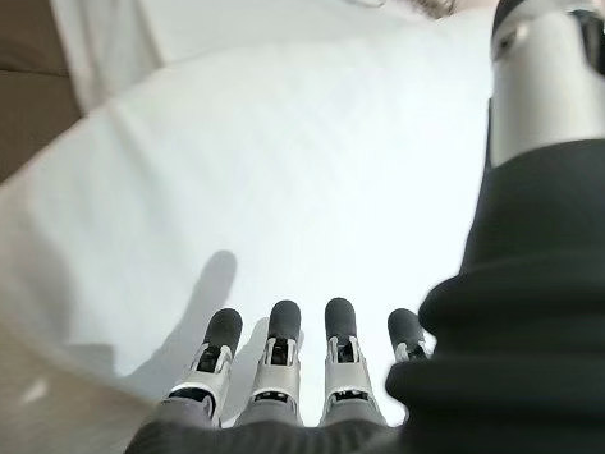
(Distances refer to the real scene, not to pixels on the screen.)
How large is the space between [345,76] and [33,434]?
381 millimetres

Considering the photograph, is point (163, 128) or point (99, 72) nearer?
point (163, 128)

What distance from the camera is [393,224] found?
0.296 metres

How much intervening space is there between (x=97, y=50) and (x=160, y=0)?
4.09 inches

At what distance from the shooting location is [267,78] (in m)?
0.340

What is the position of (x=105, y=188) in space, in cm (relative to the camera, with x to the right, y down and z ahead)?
(-12.9, -2.6, 26.5)

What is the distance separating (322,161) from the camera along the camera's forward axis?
1.003ft

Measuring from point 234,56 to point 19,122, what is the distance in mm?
283

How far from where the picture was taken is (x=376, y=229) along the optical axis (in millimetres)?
287

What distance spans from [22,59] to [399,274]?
0.529 m

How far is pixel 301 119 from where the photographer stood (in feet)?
1.059

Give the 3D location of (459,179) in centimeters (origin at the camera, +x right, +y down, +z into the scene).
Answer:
(14.8, -4.4, 36.0)

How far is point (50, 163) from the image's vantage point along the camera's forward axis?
28.4 centimetres

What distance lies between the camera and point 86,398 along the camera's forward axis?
0.271m

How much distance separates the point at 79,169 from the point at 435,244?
0.864 feet

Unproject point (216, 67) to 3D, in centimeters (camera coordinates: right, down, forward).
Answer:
(-7.1, -13.6, 33.4)

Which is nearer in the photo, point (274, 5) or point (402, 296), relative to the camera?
point (402, 296)

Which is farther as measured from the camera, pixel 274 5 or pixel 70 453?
pixel 274 5

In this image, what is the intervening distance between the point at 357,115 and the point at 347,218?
0.117m

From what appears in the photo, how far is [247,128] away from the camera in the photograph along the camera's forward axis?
301 millimetres

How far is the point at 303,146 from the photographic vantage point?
1.010 feet
